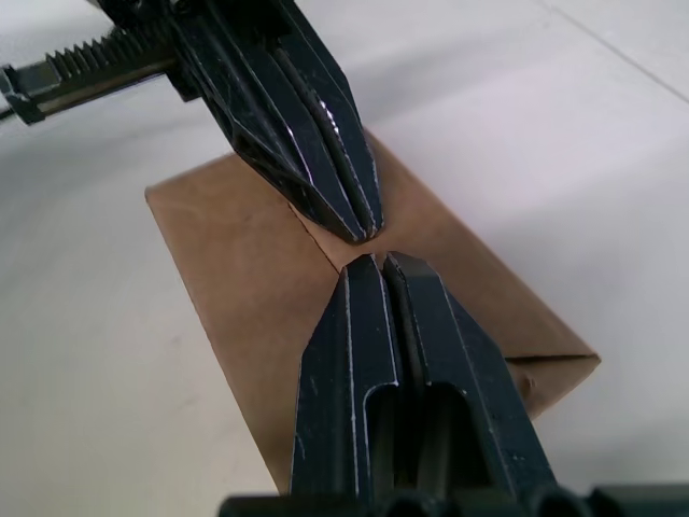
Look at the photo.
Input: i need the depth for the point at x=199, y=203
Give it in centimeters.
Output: Approximately 12.5 cm
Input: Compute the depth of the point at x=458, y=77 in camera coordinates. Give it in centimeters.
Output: Approximately 23.2 cm
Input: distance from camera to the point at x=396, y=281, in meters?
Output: Approximately 0.084 m
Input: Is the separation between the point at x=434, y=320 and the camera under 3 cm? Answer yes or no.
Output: No
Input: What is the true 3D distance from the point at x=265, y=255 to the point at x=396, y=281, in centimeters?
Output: Approximately 4.1 cm
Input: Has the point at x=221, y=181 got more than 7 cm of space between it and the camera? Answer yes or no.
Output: Yes
